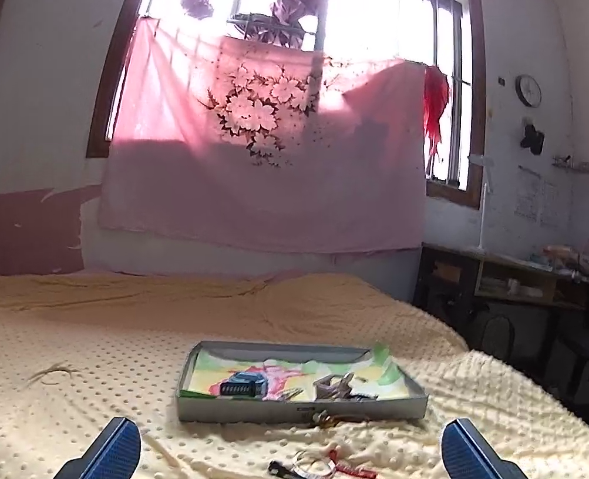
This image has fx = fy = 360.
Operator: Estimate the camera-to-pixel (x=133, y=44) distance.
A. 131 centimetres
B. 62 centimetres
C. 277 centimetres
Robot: A.
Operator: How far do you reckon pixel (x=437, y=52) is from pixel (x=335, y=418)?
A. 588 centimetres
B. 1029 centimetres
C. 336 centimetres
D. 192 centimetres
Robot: D.
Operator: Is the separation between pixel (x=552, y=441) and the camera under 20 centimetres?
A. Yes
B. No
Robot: B.
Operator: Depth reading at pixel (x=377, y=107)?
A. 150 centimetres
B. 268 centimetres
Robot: A.
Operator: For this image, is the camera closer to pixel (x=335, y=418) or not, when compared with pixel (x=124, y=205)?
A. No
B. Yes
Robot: B.
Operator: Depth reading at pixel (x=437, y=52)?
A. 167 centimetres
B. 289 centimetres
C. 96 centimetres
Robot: A.
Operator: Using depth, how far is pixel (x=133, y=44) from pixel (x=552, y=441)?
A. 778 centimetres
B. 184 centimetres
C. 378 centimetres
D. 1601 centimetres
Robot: B.
